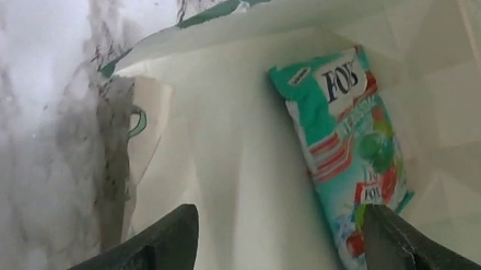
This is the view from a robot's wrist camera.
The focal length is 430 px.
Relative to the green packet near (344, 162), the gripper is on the left.
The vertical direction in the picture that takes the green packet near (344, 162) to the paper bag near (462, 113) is up.
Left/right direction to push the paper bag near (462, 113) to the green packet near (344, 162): left.
